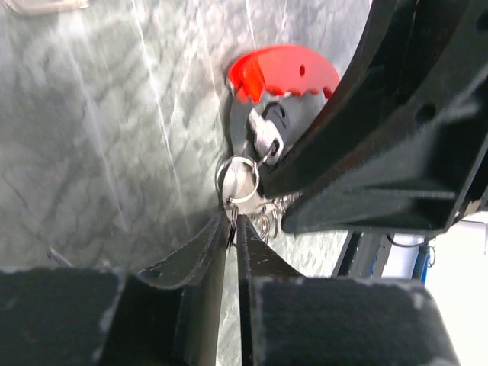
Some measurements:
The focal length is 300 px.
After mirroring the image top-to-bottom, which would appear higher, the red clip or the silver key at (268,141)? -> The silver key.
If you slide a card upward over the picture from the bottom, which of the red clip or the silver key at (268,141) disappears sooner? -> The silver key.
